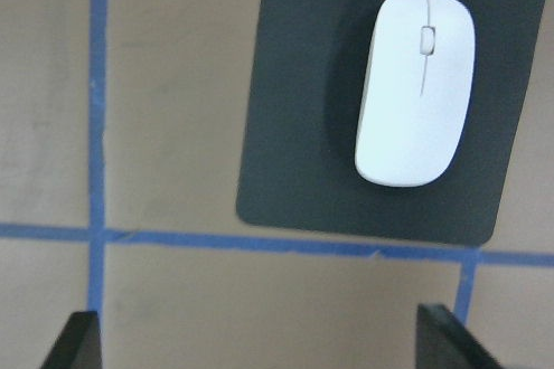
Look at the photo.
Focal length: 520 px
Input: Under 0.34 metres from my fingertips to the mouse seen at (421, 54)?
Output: Yes
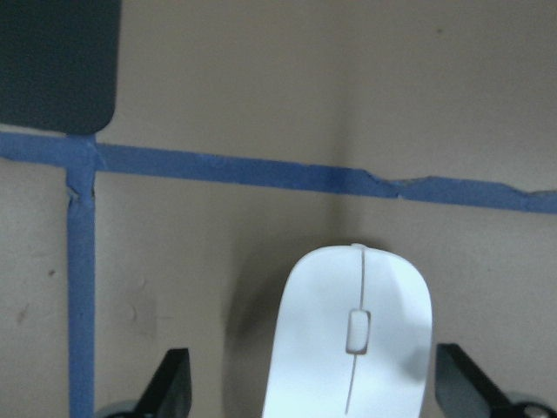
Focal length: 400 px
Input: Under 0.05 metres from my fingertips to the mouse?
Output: Yes
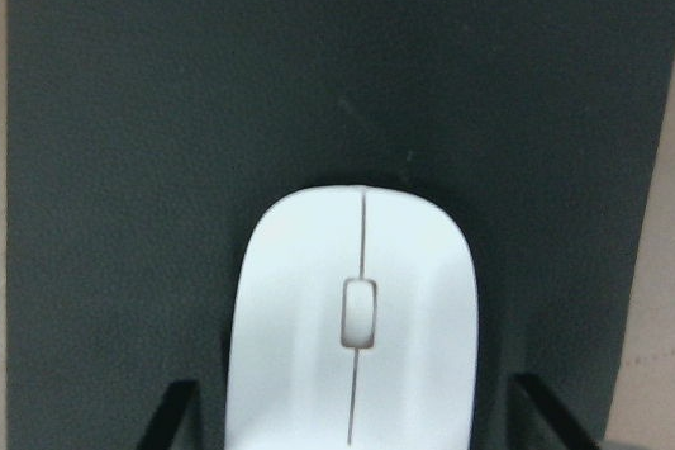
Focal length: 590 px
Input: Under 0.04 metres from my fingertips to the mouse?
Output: Yes
